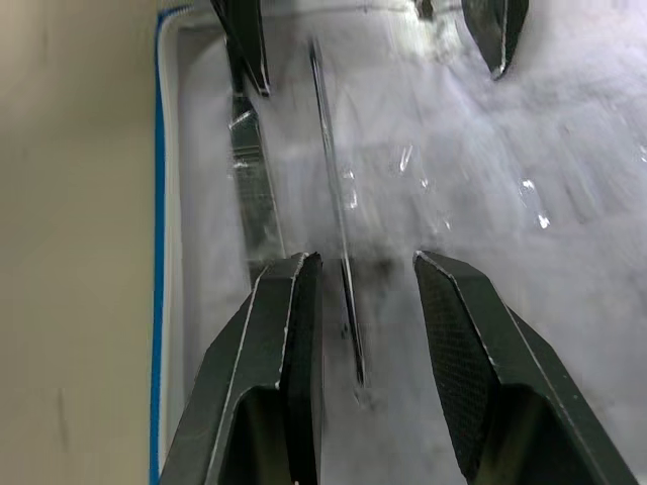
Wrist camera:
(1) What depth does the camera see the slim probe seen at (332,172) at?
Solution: 10.9 centimetres
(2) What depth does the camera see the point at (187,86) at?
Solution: 11.5 centimetres
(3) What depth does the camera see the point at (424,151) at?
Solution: 11.0 centimetres
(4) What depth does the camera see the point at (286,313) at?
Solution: 6.6 centimetres
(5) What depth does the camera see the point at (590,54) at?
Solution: 12.5 centimetres
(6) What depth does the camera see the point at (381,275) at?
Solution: 10.1 centimetres
